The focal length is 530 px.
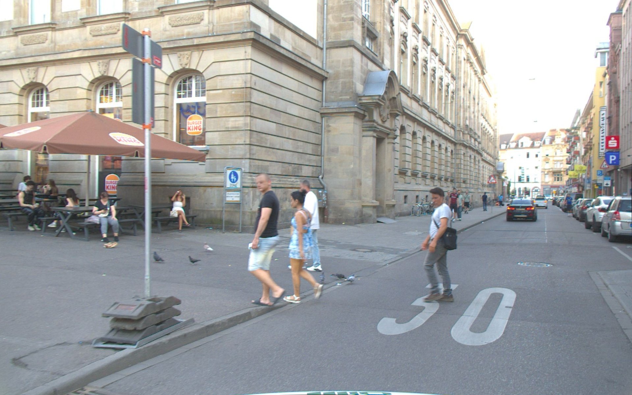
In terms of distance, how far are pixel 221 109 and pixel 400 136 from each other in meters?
17.1

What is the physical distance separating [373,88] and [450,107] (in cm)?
2917

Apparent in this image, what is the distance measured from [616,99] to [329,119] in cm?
4118

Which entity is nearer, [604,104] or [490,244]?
[490,244]

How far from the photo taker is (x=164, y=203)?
63.1ft

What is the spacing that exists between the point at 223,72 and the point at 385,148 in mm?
11245

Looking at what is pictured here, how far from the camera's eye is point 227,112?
60.6 ft

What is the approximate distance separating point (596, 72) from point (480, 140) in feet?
53.0

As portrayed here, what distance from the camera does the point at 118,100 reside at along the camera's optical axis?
69.8ft

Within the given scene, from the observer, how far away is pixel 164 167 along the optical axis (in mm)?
19580

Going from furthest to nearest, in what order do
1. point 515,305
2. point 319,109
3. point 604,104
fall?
point 604,104, point 319,109, point 515,305

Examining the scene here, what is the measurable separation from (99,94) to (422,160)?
26104 millimetres

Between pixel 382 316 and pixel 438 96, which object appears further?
pixel 438 96

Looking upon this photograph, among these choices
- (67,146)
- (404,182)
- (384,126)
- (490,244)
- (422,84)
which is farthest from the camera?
(422,84)

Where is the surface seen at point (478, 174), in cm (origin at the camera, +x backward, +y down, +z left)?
(-6795, -242, -2012)

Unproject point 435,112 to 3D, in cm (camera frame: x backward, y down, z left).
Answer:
(-4357, -638, -935)

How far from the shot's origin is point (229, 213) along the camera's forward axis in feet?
59.4

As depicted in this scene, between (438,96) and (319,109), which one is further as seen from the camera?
(438,96)

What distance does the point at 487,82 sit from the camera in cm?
7876

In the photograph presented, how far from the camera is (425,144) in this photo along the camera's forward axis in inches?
1627

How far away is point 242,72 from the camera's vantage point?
18.3m

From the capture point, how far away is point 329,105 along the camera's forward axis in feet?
78.4

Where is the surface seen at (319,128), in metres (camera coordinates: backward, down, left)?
(-23.71, -2.78, 0.07)
